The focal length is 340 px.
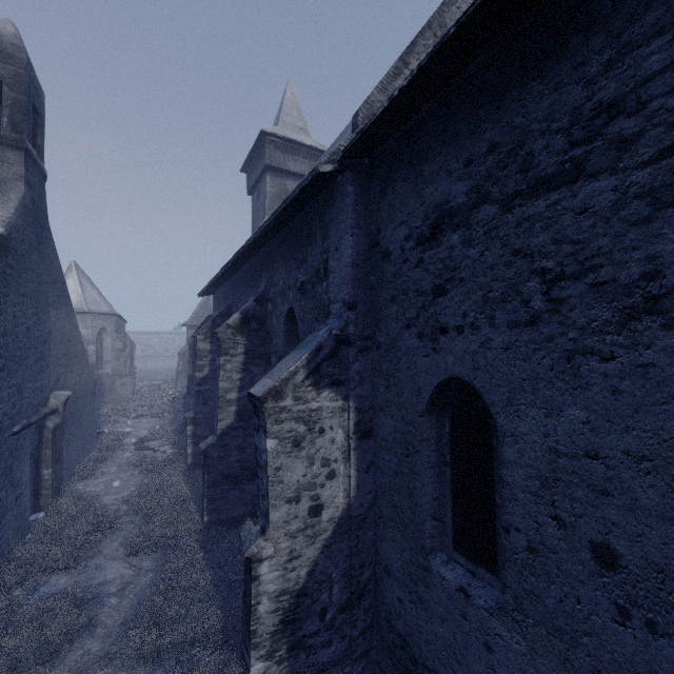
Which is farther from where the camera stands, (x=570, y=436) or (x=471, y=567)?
(x=471, y=567)

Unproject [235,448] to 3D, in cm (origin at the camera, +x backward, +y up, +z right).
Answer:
(-820, -270, -247)

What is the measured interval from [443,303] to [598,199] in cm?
159

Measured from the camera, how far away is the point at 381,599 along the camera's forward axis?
4.71 m

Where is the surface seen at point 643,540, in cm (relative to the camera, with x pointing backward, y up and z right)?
(-217, -131, 198)

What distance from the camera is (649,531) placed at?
7.04ft

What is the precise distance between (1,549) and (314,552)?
6.69m

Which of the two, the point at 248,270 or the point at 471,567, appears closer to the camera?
the point at 471,567

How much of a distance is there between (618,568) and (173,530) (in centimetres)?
848

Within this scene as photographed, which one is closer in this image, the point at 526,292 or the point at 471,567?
the point at 526,292

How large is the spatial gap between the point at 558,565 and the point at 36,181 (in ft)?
42.1

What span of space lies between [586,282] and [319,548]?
4.36 meters

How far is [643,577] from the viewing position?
2170mm

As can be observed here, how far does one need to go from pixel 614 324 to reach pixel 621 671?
2339 mm

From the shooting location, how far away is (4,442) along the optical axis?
22.1ft

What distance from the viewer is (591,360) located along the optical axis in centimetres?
243

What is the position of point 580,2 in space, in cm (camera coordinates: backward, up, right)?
(-249, 247, 180)

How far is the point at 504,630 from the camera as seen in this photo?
9.97 feet

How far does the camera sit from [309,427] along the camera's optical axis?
454 cm

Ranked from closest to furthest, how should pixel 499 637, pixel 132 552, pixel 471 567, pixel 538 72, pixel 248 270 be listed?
pixel 538 72, pixel 499 637, pixel 471 567, pixel 132 552, pixel 248 270

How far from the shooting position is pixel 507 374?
3.02 metres

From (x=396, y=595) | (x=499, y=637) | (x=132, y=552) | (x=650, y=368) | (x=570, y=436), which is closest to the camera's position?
(x=650, y=368)

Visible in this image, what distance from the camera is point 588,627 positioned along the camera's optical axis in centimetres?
245
